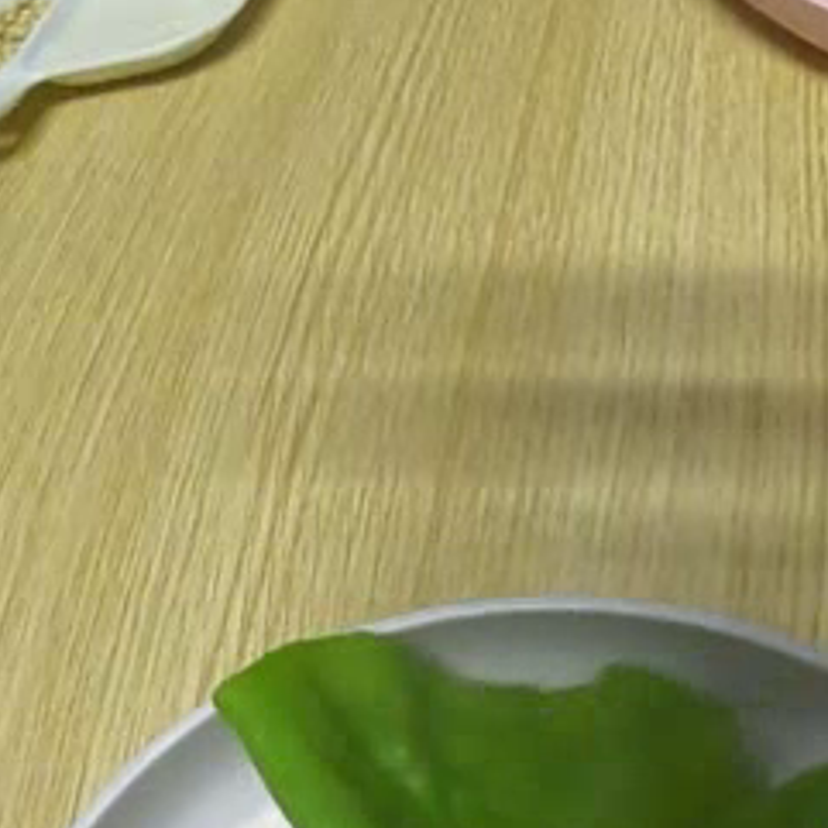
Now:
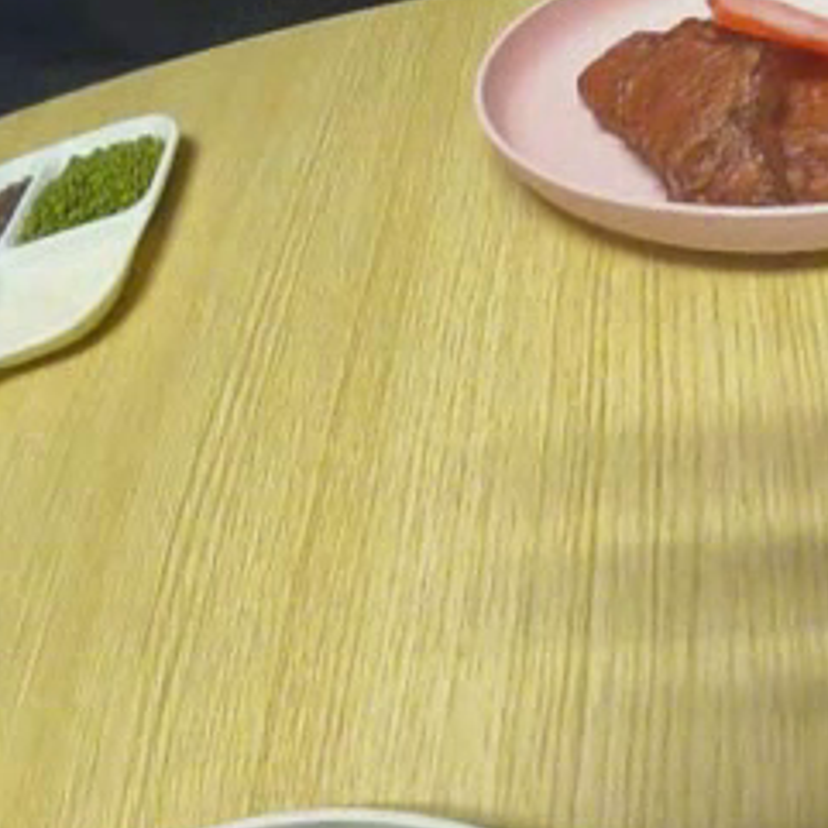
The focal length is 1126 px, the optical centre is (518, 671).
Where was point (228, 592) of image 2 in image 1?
[382, 346]
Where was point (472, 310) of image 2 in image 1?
[669, 101]
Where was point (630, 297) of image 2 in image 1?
out of view
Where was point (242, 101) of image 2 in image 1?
out of view
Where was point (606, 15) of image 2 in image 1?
out of view
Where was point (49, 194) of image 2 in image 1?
out of view
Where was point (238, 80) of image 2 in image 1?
out of view
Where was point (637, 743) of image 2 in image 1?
out of view
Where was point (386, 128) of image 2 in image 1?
out of view
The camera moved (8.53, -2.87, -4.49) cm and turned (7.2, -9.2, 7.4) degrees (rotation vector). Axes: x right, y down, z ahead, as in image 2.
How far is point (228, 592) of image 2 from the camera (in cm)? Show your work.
Match in image 1: (382, 346)
Lens distortion: too large to triangulate
Depth ≈ 32.2 cm
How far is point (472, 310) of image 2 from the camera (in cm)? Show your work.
Match in image 1: (669, 101)
Lens distortion: too large to triangulate
Depth ≈ 35.4 cm
